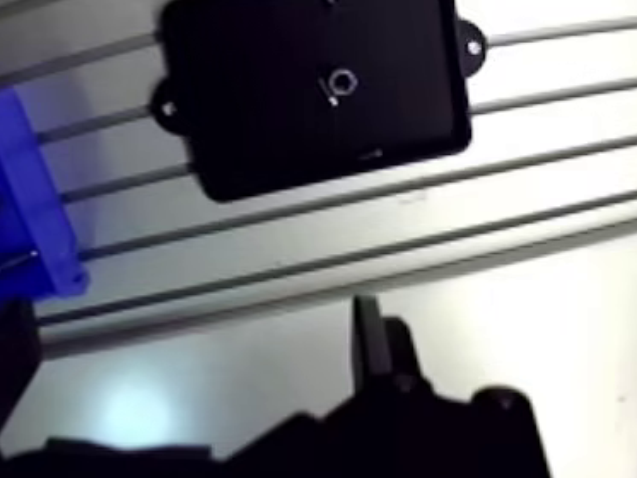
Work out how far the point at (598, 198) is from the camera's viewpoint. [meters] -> Estimated at 0.523 meters.
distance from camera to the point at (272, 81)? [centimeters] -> It's about 45.1 centimeters away.
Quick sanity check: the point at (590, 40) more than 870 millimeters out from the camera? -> no
